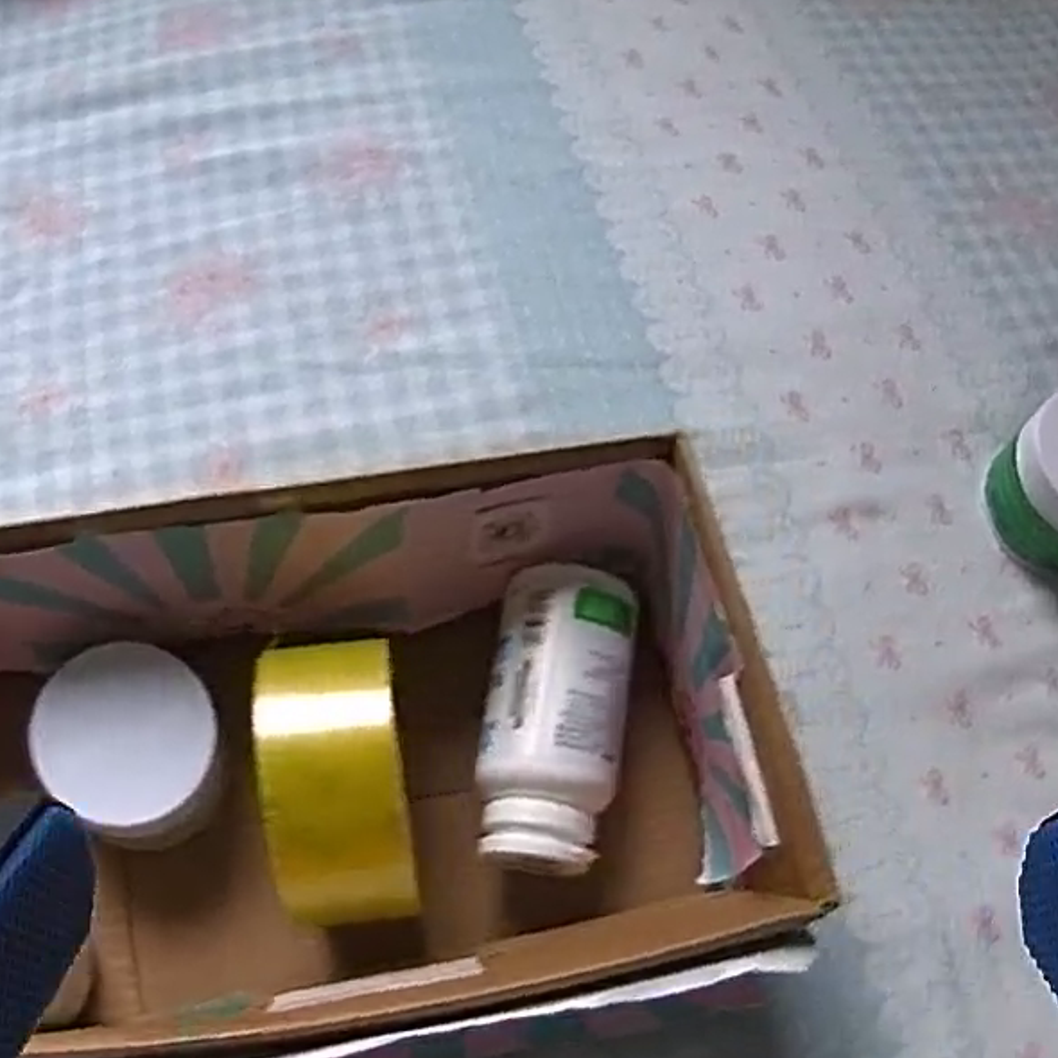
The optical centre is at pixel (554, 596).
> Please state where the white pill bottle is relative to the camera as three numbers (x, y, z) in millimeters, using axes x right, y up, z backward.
(-3, -74, -380)
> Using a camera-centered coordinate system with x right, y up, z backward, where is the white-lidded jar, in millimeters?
(-156, -89, -365)
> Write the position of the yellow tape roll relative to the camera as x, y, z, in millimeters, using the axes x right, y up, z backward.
(-70, -94, -319)
